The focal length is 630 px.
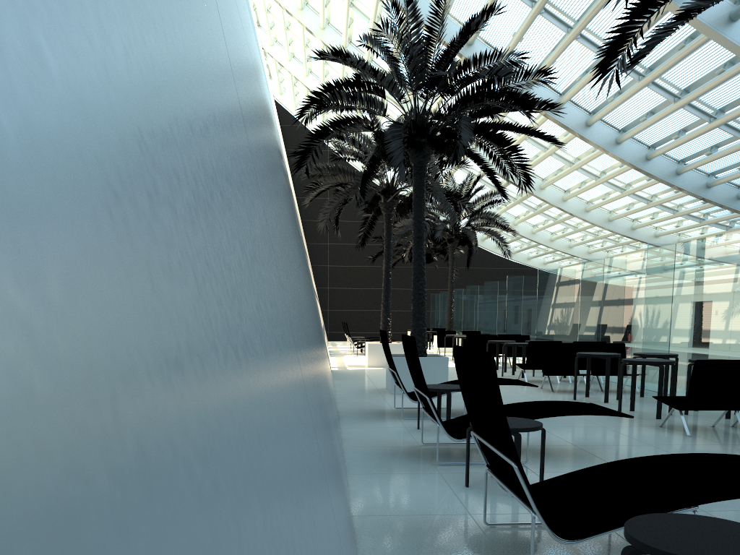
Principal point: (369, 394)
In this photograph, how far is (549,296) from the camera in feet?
54.8

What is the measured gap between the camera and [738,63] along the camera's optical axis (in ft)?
39.5

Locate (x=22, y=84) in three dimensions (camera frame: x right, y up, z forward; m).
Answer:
(-0.16, 0.14, 0.28)

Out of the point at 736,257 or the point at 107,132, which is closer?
the point at 107,132

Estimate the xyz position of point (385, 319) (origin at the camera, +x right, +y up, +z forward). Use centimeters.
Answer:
(42, 206, 1712)

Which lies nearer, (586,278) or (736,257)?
(736,257)

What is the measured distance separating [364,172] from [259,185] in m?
11.3

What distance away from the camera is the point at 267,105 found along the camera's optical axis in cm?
674

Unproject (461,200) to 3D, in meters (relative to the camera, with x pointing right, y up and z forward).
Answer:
(2.53, 5.38, 17.47)

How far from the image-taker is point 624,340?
42.3ft

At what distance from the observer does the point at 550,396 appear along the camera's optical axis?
1086 centimetres

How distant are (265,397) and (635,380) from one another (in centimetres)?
911

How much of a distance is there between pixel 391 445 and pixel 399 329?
98.0 feet

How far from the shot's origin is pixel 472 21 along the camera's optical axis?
10416mm

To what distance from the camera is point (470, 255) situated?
2592 centimetres

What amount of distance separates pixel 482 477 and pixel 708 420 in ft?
15.4

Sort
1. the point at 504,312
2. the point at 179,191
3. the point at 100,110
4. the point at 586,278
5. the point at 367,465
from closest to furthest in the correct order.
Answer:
the point at 100,110
the point at 179,191
the point at 367,465
the point at 586,278
the point at 504,312

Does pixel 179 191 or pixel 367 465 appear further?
pixel 367 465

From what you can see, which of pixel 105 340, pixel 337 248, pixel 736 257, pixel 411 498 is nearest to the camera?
pixel 105 340

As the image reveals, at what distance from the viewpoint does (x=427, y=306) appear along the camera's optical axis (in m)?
36.0

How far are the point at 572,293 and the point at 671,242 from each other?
426 inches

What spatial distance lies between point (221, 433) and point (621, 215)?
24547 millimetres

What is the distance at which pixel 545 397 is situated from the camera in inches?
423
